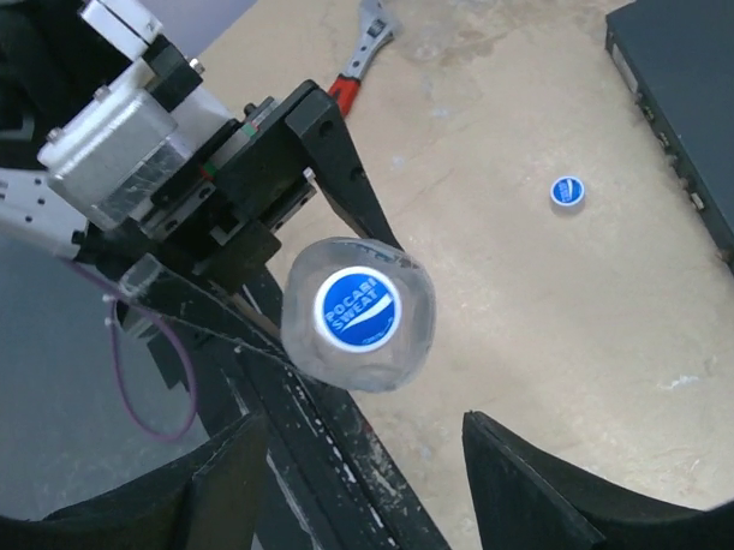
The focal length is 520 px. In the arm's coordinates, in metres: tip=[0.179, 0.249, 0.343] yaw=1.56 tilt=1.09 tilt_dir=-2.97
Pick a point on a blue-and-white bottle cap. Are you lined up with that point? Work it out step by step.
Blue-and-white bottle cap: pixel (358, 305)
Going straight down, the gripper lands at: (498, 453)
Gap right in the picture ~ -0.007 m
Gap up in the picture ~ 0.040 m
Picture right, in the arm's axes = (cos(yaw), sin(yaw)) = (cos(1.56), sin(1.56)) = (0.011, 1.000)
Picture up, in the arm's axes = (-sin(yaw), cos(yaw)) = (-1.000, 0.011)
Move = gap right * picture right + gap up * picture up = -0.007 * (0.011, 1.000) + 0.040 * (-1.000, 0.011) = (-0.040, -0.007) m
New position = tip + move = (0.179, 0.249) + (-0.040, -0.007) = (0.139, 0.242) m
Distance to move = sqrt((-0.040)**2 + (-0.007)**2) = 0.041 m
Lined up (within 0.02 m)? 0.041 >= 0.02, so no
